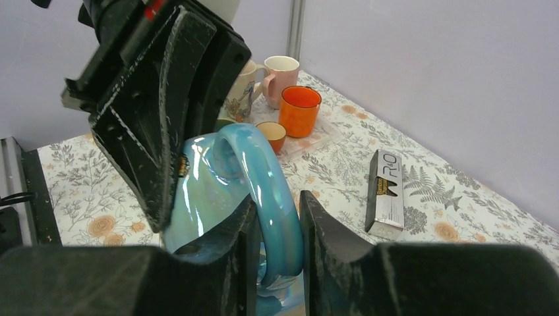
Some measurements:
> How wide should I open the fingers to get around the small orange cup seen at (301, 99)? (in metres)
0.081 metres
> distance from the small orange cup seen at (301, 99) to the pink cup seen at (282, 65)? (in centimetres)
10.3 centimetres
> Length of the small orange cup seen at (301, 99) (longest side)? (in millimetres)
116 millimetres
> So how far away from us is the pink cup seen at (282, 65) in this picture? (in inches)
26.8 inches
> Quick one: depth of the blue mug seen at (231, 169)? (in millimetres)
156 millimetres
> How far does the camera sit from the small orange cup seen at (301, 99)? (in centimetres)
64.7 centimetres
